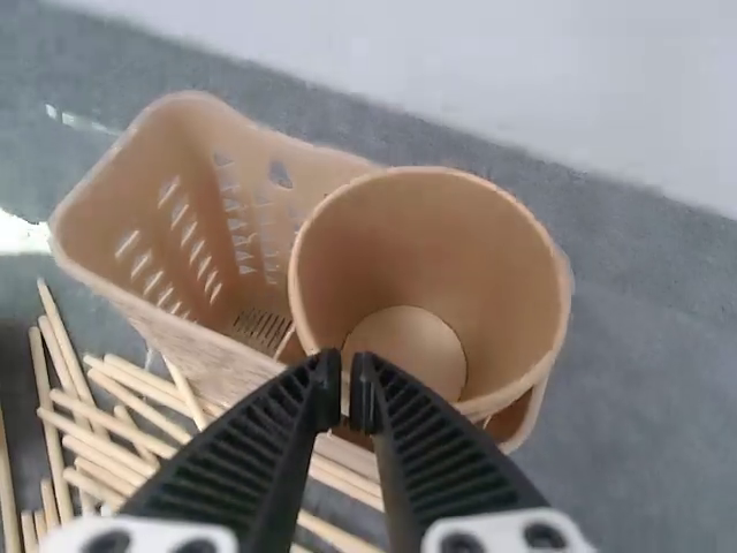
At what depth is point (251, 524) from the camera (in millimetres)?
79

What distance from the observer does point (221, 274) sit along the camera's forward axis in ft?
0.879

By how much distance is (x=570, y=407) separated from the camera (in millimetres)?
310

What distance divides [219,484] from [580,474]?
266mm

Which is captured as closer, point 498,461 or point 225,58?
point 498,461

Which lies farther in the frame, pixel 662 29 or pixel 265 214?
pixel 662 29

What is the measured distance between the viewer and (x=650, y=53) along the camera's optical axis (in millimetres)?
300

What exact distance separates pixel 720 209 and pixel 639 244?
0.073 m

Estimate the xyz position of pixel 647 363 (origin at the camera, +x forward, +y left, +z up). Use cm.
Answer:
(32.4, -17.6, -5.7)

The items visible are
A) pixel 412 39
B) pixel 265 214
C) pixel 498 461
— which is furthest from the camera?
pixel 412 39

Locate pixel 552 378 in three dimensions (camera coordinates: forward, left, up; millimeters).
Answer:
(316, -115, -65)

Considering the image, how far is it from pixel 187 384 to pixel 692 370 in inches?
11.95

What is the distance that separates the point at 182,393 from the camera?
0.289 m

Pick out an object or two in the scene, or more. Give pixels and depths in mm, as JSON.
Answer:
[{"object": "plain pale wall", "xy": [518, 69], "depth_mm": 335}]

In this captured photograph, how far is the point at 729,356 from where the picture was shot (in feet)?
1.086

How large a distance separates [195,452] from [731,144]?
1.227 feet

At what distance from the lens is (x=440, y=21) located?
12.72 inches

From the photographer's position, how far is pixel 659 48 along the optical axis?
29.5cm
